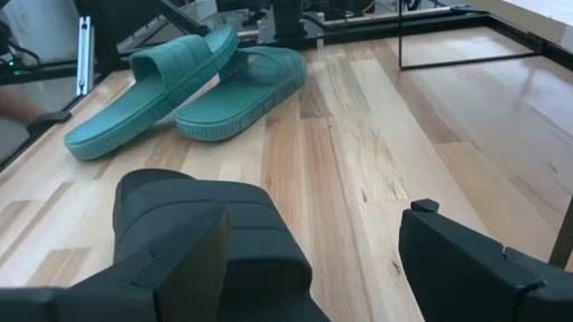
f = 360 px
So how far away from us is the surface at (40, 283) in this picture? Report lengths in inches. roughly 10.8 inches
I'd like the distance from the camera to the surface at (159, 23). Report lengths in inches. roughly 28.0 inches
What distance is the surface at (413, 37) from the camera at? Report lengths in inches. roughly 26.3 inches
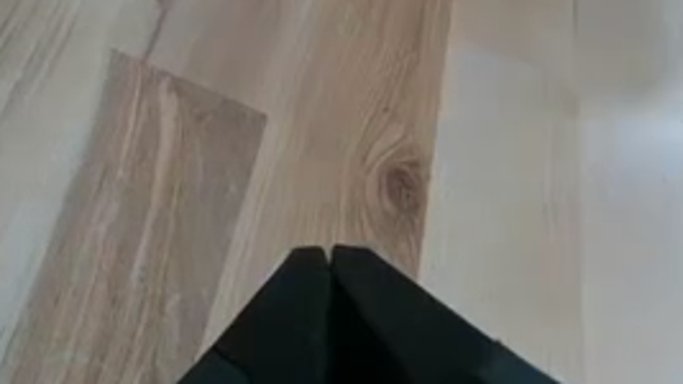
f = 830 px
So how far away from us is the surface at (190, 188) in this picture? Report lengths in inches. roughly 7.2 inches
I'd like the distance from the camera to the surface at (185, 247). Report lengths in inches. roughly 6.8 inches
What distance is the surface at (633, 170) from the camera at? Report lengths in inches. roughly 9.8 inches
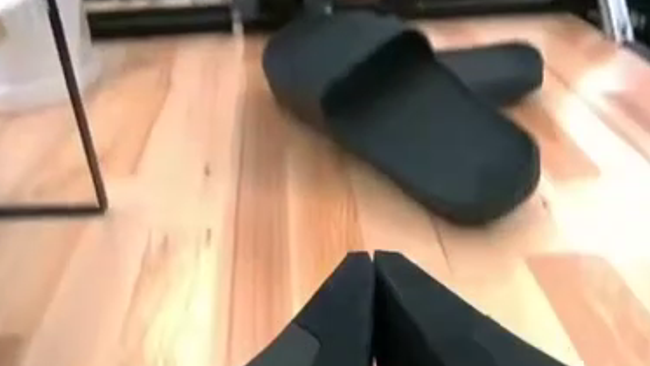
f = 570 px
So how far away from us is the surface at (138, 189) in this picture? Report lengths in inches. roughly 15.7 inches
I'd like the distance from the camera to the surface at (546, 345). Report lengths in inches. roughly 10.6 inches
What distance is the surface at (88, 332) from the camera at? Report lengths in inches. roughly 11.3 inches
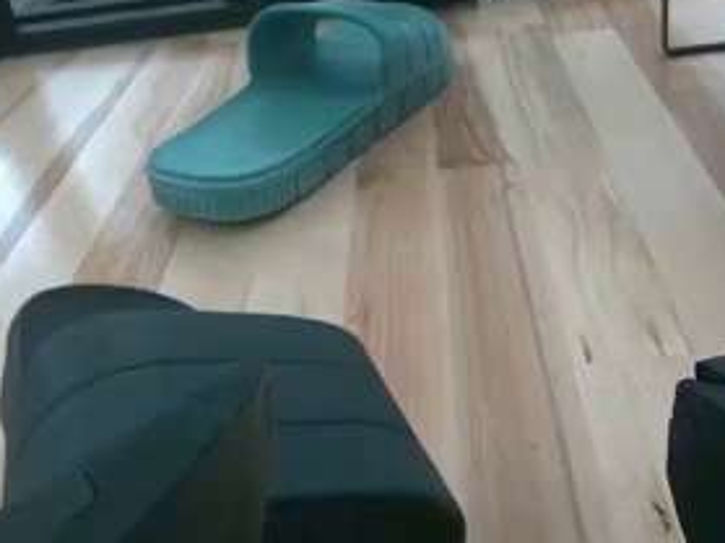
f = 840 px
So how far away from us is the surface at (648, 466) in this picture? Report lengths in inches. roughly 10.5 inches
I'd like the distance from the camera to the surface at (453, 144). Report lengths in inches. roughly 18.7 inches
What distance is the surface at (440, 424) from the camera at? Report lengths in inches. roughly 11.6 inches
